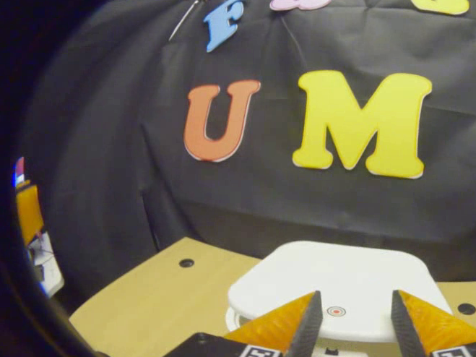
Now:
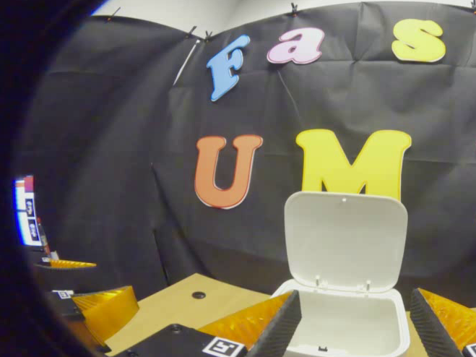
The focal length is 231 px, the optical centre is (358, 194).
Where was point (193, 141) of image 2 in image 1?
[185, 92]
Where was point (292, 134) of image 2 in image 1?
[295, 77]
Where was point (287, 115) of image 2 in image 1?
[290, 59]
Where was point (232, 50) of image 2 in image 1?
[232, 3]
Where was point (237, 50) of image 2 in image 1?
[237, 2]
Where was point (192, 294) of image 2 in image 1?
[180, 262]
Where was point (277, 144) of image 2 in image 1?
[276, 90]
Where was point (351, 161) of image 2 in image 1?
[361, 104]
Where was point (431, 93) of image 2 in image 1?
[453, 43]
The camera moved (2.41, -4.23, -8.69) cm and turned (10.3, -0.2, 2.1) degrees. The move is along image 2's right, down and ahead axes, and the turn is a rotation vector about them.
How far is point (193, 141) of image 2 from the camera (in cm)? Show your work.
In image 1: (185, 92)
Lens distortion: too large to triangulate
Depth ~ 72.6 cm
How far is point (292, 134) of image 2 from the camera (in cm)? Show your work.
In image 1: (295, 77)
Lens distortion: too large to triangulate
Depth ~ 69.6 cm
